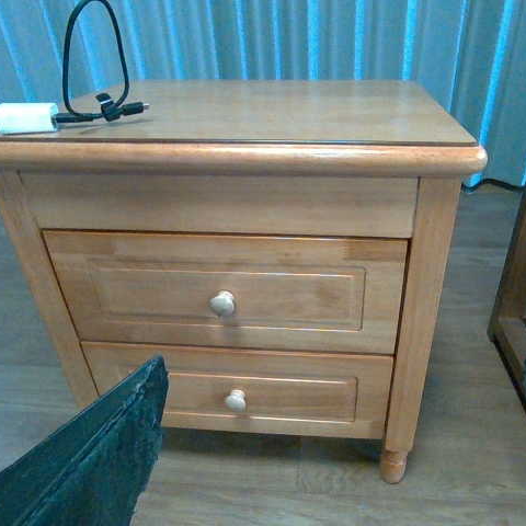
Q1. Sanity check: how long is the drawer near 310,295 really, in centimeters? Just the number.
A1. 36.9

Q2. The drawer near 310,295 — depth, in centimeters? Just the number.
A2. 45.8

